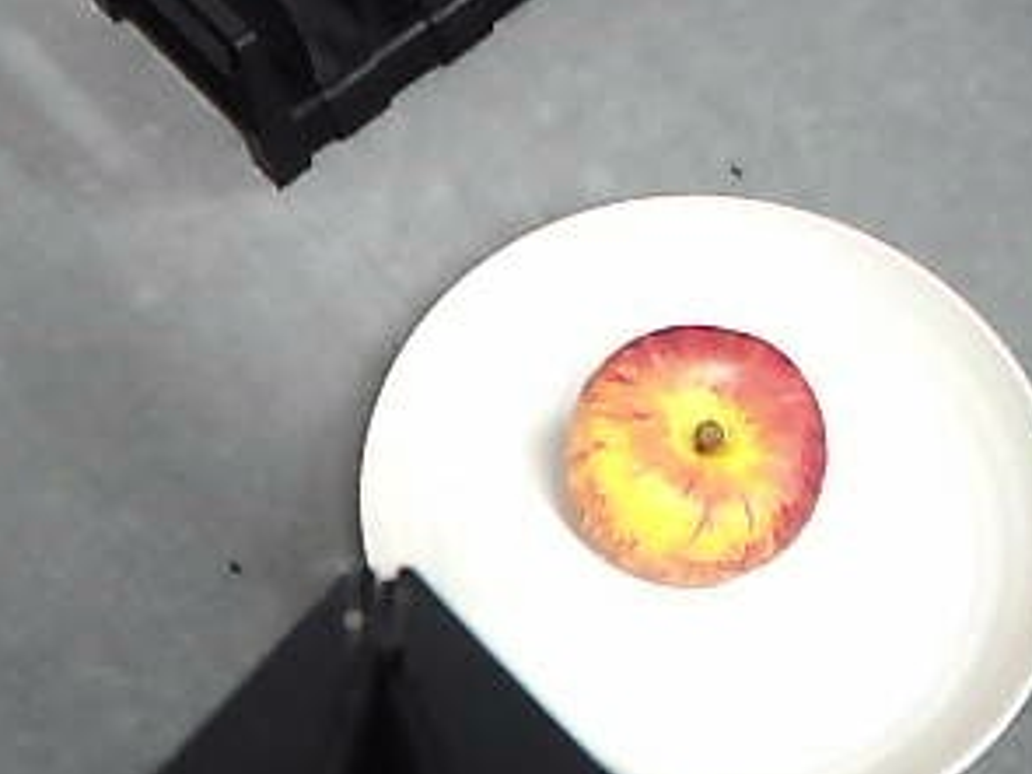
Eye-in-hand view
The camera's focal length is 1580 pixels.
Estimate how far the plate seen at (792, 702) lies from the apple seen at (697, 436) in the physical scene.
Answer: Roughly 0.079 m.
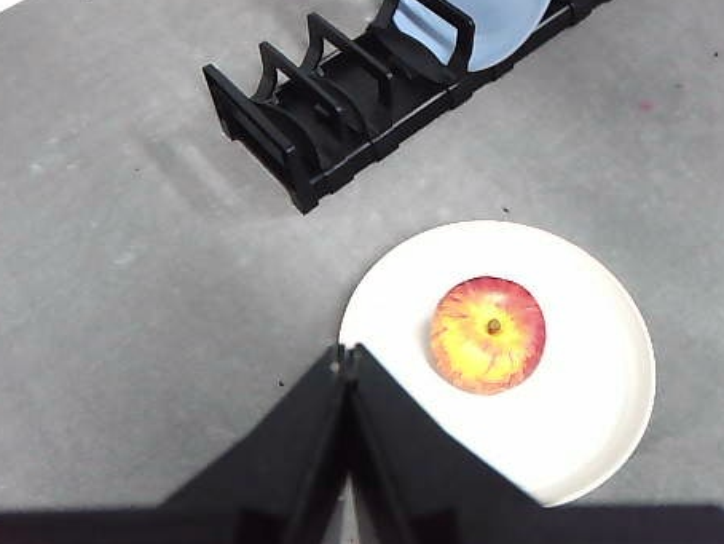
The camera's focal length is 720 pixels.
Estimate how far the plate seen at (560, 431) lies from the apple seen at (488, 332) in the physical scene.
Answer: Roughly 0.076 m.
